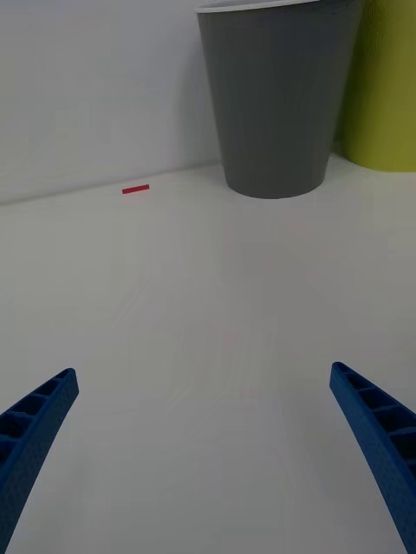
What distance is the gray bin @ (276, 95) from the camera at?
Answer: 394mm
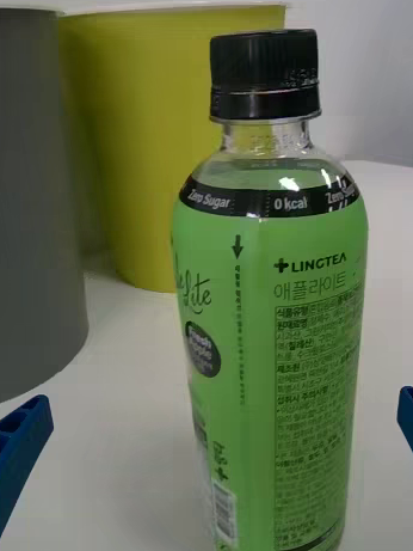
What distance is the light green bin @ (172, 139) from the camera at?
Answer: 362mm
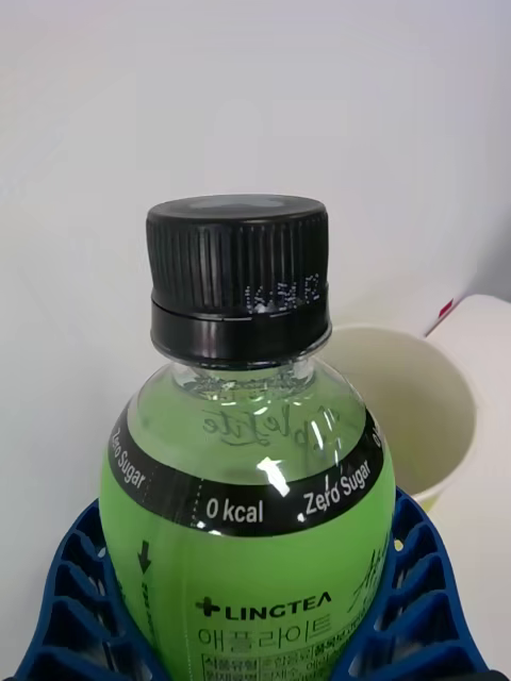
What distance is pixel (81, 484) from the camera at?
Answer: 341mm
